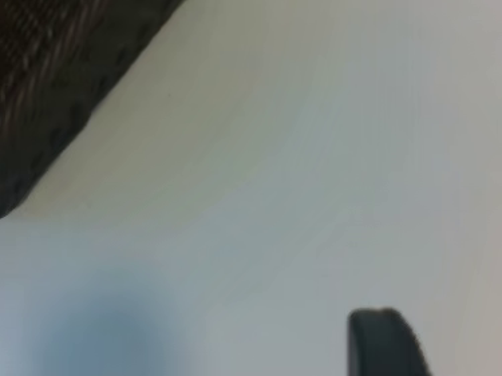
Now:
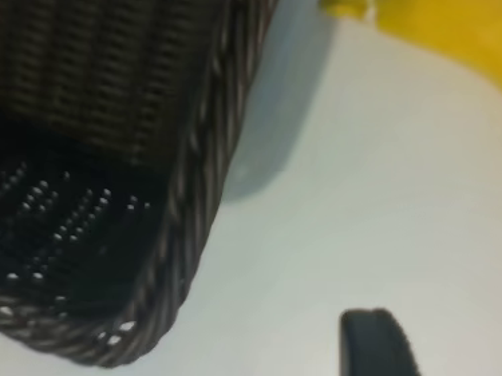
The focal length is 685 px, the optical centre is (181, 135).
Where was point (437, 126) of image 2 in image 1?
out of view
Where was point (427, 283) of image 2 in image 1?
out of view
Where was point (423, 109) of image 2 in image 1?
out of view
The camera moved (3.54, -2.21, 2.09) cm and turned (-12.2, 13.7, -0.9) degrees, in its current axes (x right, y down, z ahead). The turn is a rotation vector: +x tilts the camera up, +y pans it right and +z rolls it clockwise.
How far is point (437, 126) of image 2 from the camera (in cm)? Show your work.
Same point in image 1: out of view, so can't triangulate
Depth by eye: about 28.0 cm
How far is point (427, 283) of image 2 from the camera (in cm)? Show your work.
Same point in image 1: out of view, so can't triangulate
Depth by eye: about 27.9 cm
